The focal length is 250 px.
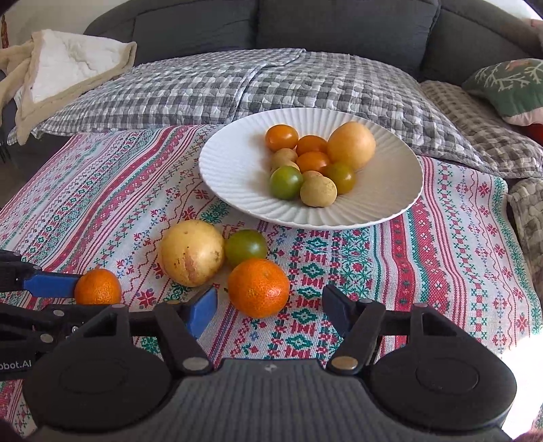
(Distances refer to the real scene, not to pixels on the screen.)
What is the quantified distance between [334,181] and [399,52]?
2.162 ft

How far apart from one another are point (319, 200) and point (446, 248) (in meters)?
0.12

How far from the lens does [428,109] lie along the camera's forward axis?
0.29 metres

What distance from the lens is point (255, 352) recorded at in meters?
0.14

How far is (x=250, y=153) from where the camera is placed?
0.26m

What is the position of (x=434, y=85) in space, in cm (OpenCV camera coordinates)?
(45.7, -40.2, 50.3)

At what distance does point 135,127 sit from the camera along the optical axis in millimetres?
377

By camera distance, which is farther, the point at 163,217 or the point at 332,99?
the point at 332,99

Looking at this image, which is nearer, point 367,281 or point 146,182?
point 367,281

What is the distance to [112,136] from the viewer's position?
36.1 cm

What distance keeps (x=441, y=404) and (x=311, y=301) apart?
0.416 ft

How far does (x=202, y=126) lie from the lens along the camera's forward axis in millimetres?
329

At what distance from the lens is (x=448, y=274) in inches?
6.15

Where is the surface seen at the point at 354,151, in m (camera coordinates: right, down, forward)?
(0.077, -0.072, 0.212)

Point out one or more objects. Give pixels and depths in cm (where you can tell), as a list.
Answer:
- big yellow fruit [192,252]: 15.8 cm
- grey checked quilt [238,85]: 33.7 cm
- cream blanket [68,68]
- green tomato [246,247]: 16.9 cm
- white ribbed plate [231,177]: 21.6 cm

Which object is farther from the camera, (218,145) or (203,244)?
(218,145)

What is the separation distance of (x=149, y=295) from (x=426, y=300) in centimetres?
20.2

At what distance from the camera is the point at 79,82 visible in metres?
0.68
